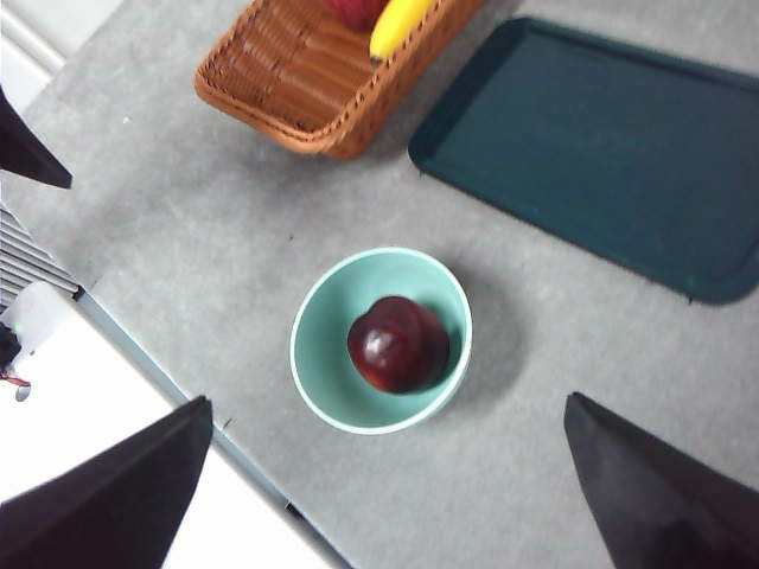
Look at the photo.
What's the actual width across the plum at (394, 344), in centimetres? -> 6.1
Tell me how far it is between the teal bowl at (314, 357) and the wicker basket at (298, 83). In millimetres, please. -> 288
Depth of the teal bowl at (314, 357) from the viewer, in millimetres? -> 369
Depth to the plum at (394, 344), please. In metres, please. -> 0.319
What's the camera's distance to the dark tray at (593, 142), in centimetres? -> 38.7
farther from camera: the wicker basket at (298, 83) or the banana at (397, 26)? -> wicker basket
